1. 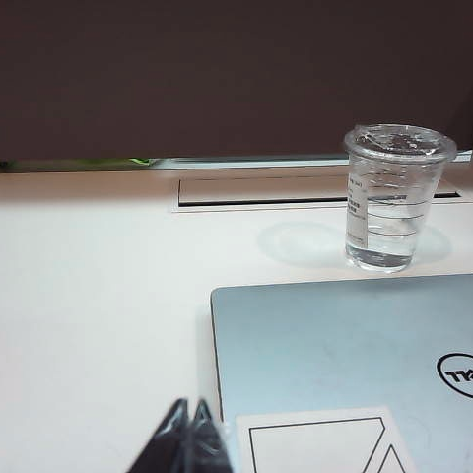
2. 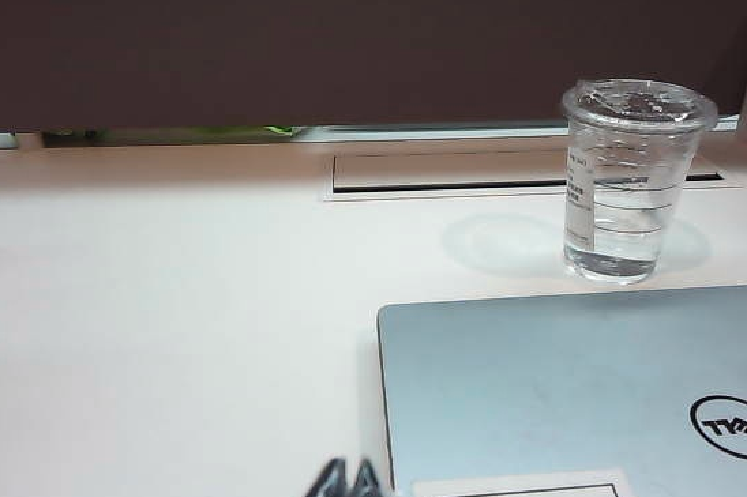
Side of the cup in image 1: right.
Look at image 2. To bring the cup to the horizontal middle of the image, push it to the left.
